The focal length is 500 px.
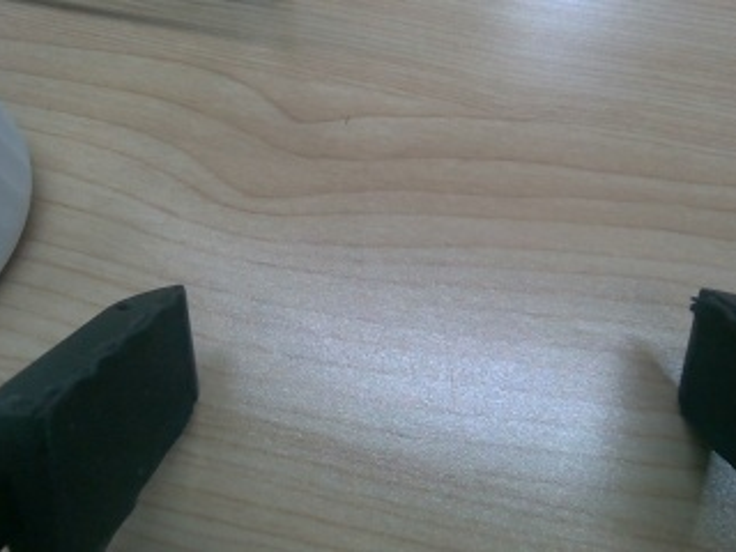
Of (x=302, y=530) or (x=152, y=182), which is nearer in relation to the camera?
(x=302, y=530)

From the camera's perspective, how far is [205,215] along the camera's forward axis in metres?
0.12

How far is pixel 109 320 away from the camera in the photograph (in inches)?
2.84

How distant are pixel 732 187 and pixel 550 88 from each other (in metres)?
0.05

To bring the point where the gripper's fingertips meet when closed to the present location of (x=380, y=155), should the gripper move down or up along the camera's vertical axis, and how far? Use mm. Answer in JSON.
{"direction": "up", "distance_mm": 37}

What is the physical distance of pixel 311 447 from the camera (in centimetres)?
9.4

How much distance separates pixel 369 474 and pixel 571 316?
53 millimetres

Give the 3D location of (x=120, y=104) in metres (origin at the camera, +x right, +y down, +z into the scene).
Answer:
(-0.066, -0.046, 0.136)

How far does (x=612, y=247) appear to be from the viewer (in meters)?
0.11

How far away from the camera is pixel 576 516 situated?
0.09 metres

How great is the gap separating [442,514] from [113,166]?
110mm

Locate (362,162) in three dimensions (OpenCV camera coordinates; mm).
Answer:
(-1, -28, 124)

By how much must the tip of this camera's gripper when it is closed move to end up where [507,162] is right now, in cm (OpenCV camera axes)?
(2.0, -3.5, 1.1)

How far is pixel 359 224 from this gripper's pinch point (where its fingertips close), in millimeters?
25

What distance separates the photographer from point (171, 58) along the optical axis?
0.14 metres

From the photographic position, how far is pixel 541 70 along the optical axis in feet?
0.45

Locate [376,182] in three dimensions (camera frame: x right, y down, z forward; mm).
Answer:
(2, -23, 121)

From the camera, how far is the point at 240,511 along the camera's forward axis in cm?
9.0

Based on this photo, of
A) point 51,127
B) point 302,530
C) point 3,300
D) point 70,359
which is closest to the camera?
point 70,359

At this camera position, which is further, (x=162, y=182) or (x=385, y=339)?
(x=162, y=182)

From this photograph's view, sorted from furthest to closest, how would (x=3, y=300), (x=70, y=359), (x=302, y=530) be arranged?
(x=3, y=300) > (x=302, y=530) > (x=70, y=359)

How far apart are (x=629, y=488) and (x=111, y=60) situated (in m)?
0.17

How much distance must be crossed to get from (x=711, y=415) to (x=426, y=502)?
0.161 ft

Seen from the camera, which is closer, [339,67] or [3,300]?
[3,300]

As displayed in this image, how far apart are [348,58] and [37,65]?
87mm

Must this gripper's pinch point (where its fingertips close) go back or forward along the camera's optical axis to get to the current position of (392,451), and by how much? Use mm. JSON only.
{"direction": "back", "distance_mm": 19}

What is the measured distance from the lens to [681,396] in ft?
0.30
